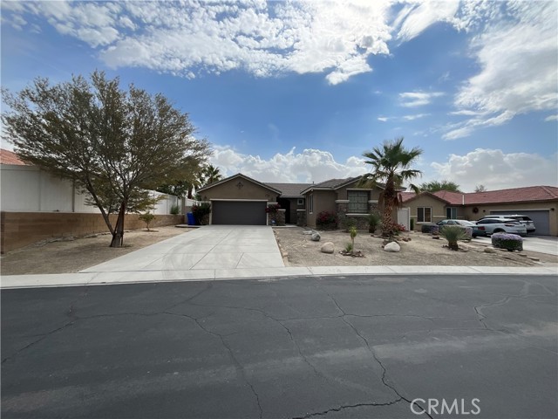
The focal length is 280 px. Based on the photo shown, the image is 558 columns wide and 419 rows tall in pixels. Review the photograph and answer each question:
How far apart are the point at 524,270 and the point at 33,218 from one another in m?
19.7

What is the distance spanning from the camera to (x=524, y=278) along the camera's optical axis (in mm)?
8992

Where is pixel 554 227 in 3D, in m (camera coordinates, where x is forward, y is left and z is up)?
(24.12, -23.73, -1.54)

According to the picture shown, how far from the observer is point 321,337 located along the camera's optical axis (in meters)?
4.34

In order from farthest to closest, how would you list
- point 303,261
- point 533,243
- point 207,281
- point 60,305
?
point 533,243 > point 303,261 > point 207,281 > point 60,305

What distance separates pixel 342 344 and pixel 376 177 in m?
14.9

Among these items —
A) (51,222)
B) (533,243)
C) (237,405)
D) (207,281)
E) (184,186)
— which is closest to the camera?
(237,405)

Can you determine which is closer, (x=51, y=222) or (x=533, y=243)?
(x=51, y=222)

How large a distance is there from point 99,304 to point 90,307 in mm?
228

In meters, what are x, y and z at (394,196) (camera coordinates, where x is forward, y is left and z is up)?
(17.06, -7.03, 0.77)

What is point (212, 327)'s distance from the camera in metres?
4.61

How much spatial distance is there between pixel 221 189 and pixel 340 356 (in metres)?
24.1

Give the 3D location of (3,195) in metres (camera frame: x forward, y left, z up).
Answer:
(11.05, 10.84, 0.57)

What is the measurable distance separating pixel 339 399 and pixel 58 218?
1513 centimetres

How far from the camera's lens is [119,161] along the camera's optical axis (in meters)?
12.4

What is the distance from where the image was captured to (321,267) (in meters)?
9.65

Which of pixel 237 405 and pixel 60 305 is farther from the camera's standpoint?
pixel 60 305

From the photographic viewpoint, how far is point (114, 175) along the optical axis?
12883 mm

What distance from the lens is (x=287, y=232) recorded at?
65.2 feet

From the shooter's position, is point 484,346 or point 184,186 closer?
point 484,346

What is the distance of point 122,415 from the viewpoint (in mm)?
2611

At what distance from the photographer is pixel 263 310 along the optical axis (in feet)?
17.9

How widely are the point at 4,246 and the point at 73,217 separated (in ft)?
11.9
